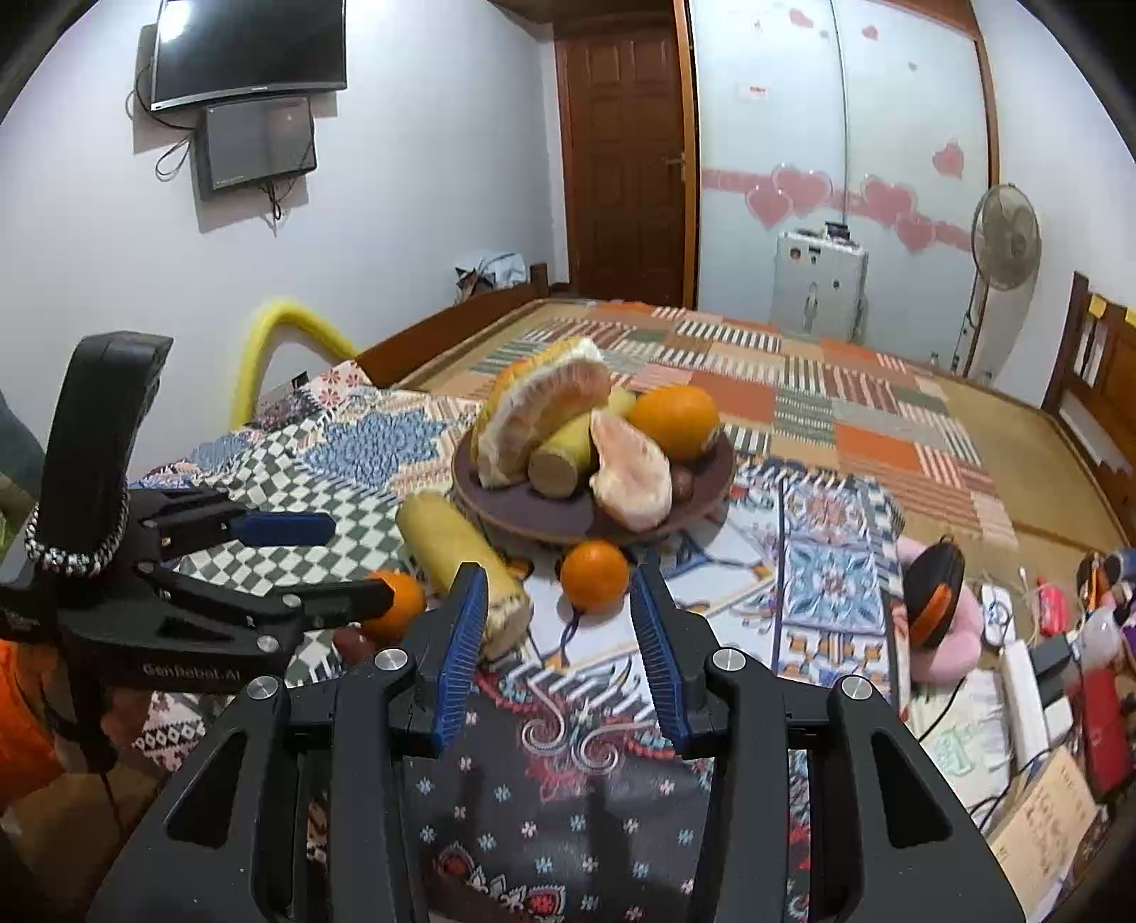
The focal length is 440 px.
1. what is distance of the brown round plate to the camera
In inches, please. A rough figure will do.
Approx. 11 inches
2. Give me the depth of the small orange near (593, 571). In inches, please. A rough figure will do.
Approx. 8 inches
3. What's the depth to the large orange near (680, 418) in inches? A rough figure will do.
Approx. 11 inches
